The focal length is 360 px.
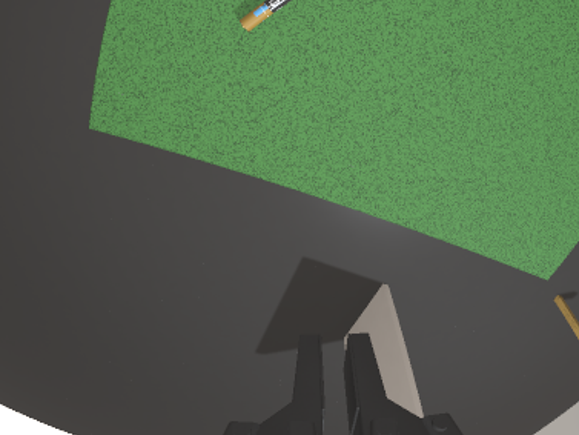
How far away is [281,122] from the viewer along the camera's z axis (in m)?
0.359

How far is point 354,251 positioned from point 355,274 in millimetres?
145

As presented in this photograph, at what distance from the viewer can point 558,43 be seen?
11.46 inches

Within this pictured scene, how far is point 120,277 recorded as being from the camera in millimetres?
1735

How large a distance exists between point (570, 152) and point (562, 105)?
0.071 m

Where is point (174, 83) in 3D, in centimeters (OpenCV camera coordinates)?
(-11.7, -13.6, 33.5)

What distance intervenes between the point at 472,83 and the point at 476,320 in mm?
2020

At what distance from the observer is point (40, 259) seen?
1.677 metres

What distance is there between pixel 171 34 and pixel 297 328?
181.3 centimetres

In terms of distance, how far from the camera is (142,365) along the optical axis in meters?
2.179

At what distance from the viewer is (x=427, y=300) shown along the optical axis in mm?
1820

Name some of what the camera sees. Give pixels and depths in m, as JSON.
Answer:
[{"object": "battery", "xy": [264, 9], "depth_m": 0.285}]

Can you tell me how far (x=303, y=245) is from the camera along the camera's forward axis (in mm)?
1616

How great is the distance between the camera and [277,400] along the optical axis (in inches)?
94.11

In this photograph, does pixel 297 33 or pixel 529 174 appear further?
pixel 529 174

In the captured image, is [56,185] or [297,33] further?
[56,185]

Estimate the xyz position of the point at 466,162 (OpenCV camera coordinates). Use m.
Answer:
(0.204, -0.066, 0.378)

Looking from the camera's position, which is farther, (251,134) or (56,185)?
(56,185)
